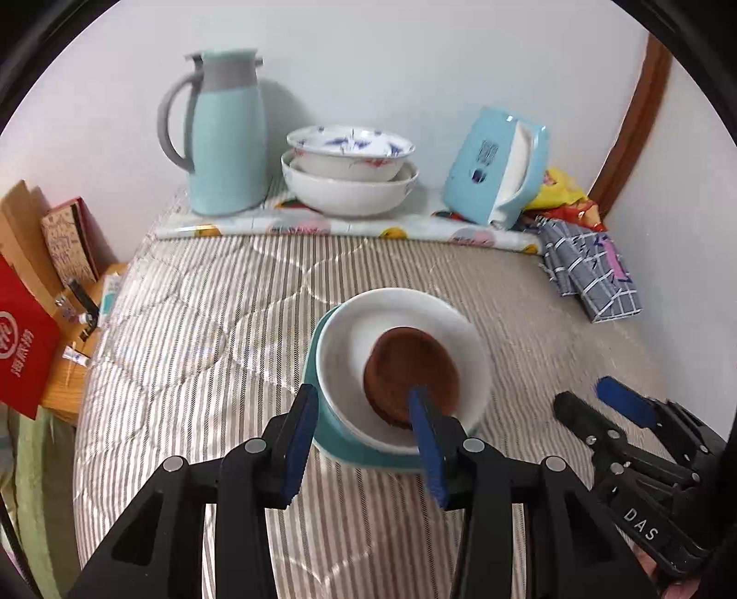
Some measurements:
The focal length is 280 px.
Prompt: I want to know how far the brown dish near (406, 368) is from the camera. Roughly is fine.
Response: 19 cm.

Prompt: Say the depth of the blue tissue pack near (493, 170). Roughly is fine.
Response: 35 cm.

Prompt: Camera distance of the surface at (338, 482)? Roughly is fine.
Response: 19 cm.

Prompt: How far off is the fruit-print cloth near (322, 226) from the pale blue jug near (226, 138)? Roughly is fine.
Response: 18 cm.

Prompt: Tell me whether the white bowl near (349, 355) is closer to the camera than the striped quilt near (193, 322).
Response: Yes.

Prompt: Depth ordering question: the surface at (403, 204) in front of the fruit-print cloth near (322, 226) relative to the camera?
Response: No.

